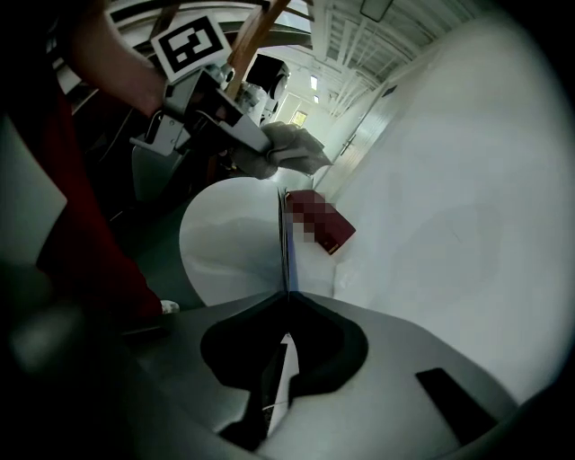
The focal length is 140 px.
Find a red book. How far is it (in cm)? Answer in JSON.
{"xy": [320, 219], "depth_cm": 38.0}
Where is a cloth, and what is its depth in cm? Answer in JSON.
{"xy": [296, 151], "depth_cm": 17.5}
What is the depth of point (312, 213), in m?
0.385
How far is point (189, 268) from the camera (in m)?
0.189
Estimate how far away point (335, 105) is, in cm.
348.1
